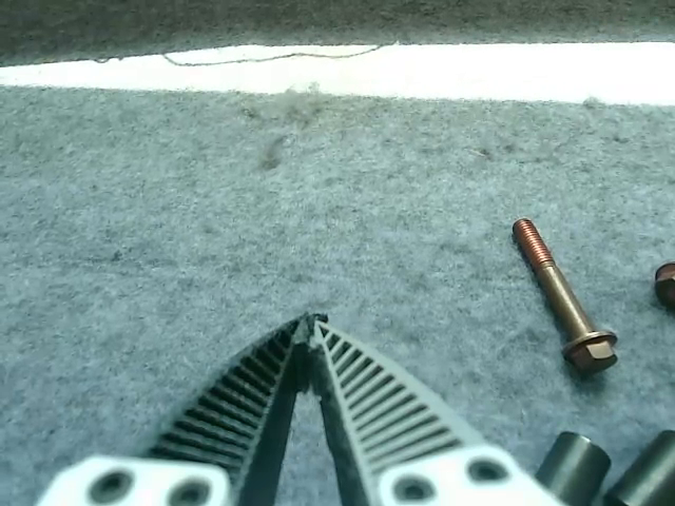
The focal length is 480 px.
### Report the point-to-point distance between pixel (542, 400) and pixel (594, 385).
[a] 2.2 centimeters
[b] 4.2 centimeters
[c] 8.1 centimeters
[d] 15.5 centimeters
a

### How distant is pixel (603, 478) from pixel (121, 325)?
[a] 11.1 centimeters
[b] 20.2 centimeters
b

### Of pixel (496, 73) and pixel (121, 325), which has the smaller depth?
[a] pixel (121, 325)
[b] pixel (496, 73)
a

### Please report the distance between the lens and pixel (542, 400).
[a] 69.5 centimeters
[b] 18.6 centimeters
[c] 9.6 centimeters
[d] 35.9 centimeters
b

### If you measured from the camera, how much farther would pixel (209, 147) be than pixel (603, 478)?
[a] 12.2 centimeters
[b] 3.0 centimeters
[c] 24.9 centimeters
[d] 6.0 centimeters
a

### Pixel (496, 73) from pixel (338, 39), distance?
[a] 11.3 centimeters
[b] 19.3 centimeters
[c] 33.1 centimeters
a

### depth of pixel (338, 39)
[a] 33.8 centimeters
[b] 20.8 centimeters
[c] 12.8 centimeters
a

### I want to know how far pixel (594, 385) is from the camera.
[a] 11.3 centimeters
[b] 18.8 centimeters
b

